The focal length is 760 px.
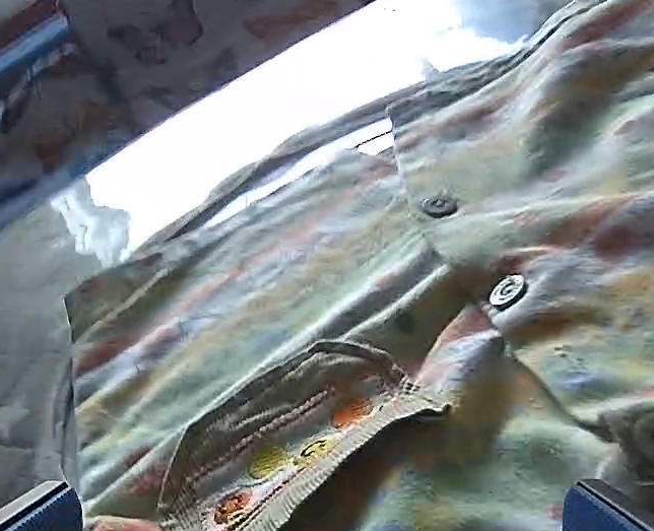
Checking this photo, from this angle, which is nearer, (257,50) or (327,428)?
(327,428)

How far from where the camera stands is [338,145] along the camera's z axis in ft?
1.249

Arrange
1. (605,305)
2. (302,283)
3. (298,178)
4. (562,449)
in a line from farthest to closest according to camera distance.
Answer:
(298,178), (302,283), (605,305), (562,449)

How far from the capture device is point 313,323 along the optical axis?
0.263m

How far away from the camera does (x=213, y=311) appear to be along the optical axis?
11.94 inches

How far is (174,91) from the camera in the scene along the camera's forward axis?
5.516 feet

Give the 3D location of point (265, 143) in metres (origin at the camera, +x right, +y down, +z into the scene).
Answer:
(-0.035, -0.070, 0.427)

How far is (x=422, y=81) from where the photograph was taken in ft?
1.311

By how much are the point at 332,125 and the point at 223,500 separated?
245 millimetres

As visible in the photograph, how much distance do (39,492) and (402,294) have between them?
0.145 m

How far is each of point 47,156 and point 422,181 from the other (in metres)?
1.508

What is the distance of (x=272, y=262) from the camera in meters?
0.316

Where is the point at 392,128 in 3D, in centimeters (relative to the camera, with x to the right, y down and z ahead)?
(3.2, -6.7, 36.5)

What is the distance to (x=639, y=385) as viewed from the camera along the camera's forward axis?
16.0 cm

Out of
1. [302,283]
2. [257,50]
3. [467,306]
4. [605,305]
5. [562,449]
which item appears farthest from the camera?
[257,50]

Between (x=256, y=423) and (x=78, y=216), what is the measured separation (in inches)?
12.24

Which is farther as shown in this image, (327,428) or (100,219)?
(100,219)

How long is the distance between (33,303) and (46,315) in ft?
0.098

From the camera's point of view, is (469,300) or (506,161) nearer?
(469,300)

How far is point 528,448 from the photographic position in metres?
0.171

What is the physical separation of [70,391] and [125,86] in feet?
4.934

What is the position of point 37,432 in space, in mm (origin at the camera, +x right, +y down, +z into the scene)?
(-119, 67, 288)

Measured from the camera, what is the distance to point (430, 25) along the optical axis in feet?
1.564
